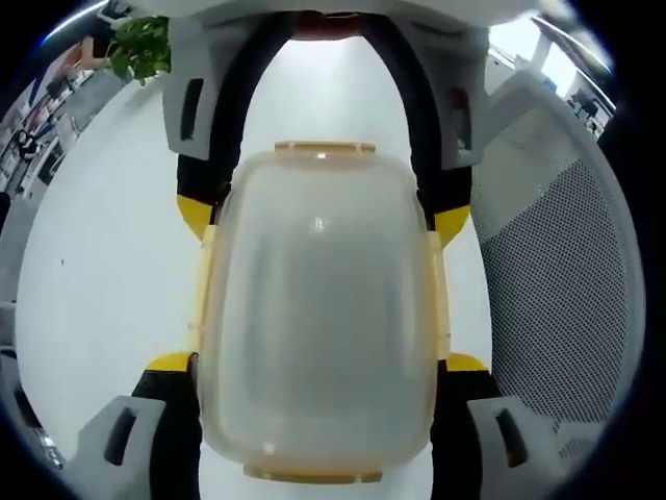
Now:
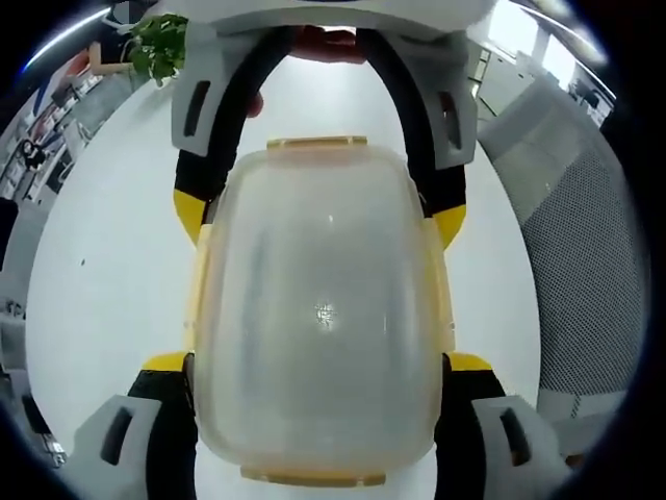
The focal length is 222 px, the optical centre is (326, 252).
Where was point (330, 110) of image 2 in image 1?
[280, 116]
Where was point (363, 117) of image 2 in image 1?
[312, 121]
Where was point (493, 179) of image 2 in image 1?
hidden
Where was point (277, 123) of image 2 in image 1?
hidden
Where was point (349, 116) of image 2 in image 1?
[297, 121]
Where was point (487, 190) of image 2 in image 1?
hidden
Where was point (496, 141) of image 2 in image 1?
hidden
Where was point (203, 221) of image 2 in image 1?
moved
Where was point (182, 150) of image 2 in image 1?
on the gripper
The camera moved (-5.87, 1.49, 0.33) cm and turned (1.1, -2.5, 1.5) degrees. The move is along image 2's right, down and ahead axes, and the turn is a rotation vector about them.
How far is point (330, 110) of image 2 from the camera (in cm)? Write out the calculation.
In image 1: (280, 116)
Lens distortion: too large to triangulate
Estimated depth: about 25.0 cm
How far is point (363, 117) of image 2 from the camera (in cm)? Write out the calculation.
In image 1: (312, 121)
Lens distortion: too large to triangulate
Estimated depth: about 24.2 cm
